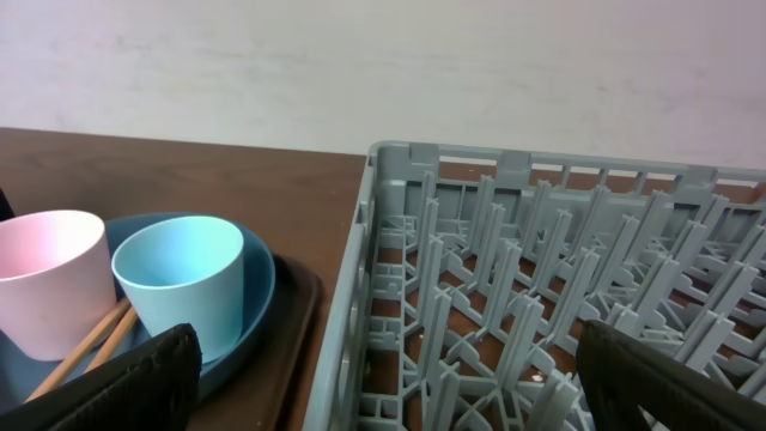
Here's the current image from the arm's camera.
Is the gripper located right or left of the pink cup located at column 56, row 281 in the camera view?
right

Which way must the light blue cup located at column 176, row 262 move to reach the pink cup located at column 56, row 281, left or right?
left

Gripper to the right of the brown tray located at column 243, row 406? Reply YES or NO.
YES

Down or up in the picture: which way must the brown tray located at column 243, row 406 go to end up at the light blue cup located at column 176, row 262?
up

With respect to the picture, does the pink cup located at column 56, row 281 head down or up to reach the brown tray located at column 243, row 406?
down

